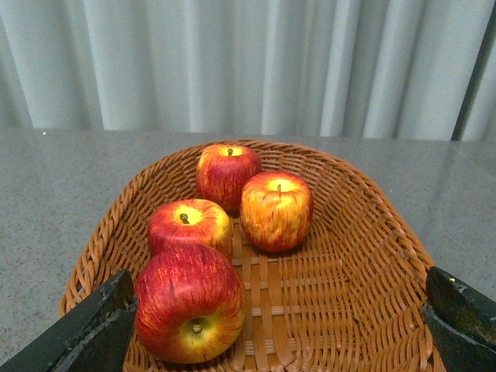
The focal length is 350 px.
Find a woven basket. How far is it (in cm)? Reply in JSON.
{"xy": [336, 332], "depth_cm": 25.3}
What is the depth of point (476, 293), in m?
0.085
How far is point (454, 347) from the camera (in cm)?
8.6
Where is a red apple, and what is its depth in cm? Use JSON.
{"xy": [188, 286], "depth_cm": 19.6}
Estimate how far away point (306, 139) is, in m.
0.646
